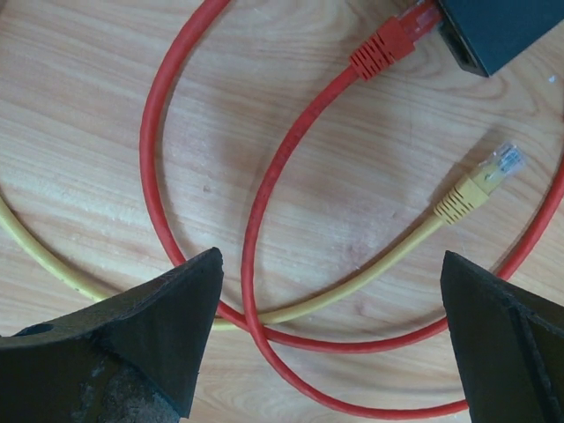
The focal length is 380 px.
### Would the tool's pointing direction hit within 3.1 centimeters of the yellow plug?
No

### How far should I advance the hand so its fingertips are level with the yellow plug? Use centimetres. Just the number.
3.4

